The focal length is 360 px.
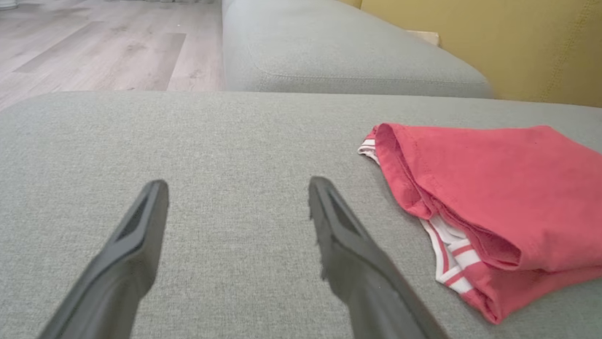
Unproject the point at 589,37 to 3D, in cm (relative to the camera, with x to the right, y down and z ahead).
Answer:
(53.9, -25.0, 74.1)

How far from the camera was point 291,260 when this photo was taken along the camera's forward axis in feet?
0.810

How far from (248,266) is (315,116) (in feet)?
0.793

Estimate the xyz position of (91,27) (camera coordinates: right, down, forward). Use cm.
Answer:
(-145.3, -100.0, 223.1)

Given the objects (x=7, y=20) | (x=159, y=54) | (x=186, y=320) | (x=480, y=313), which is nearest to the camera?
(x=186, y=320)

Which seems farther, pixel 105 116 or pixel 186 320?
pixel 105 116

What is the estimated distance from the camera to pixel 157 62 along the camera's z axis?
172.5cm

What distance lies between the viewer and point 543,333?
0.793 ft

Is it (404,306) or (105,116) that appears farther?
(105,116)

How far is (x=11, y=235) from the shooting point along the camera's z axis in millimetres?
221

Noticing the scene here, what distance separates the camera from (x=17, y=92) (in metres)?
1.227

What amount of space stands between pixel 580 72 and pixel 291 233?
0.786 metres

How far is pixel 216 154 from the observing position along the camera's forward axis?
33.4 centimetres

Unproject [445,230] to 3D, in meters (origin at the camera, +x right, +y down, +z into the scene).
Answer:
(0.102, 0.043, 0.277)

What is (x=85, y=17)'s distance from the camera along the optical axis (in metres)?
2.448

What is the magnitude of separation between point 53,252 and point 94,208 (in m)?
0.046

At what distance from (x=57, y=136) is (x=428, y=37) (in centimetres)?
108.3

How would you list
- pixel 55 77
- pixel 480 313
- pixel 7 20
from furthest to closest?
pixel 7 20 → pixel 55 77 → pixel 480 313

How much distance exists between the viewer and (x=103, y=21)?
237.9cm

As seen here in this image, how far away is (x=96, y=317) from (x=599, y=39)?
0.943 meters

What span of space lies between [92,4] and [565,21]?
3.482 metres

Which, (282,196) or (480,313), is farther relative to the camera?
(282,196)

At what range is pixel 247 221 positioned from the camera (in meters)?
0.266
